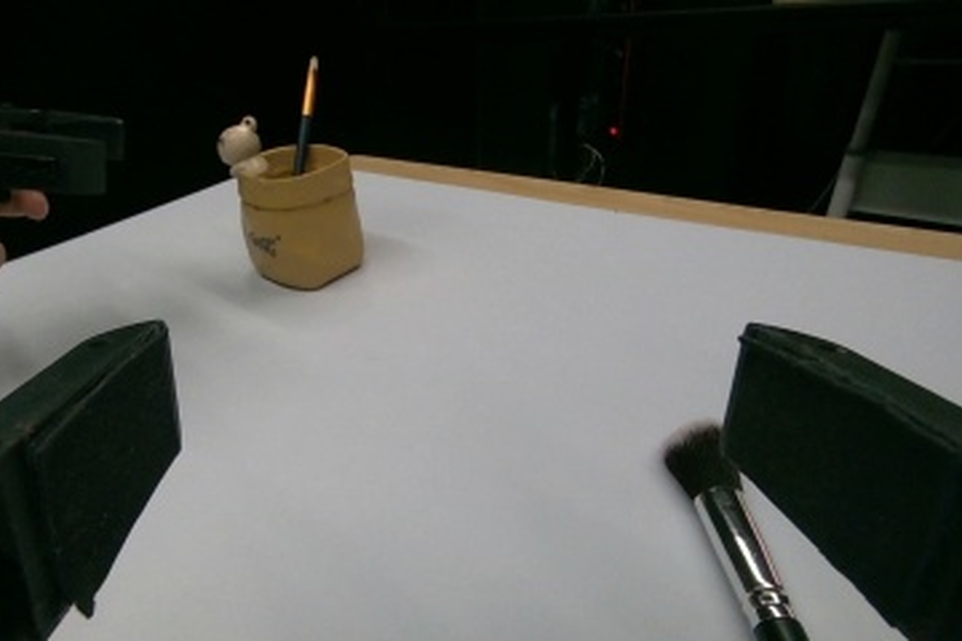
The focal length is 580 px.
Question: Tracing a straight line with your finger from the cup toward the silver ferrule, do you move left or right?
Answer: Right

Question: Which has less clearance from the photo's bottom edge, the silver ferrule or the cup?
Answer: The silver ferrule

Question: Which way should I slide the crop box to centre the cup, left or right?
Answer: Left

Question: To blur out the silver ferrule for privacy, which half of the image can stay sharp, right or left?
Answer: Left

Question: In a re-render with exponential distance fog, which would show weaker contrast, the cup or the silver ferrule?
Answer: The cup

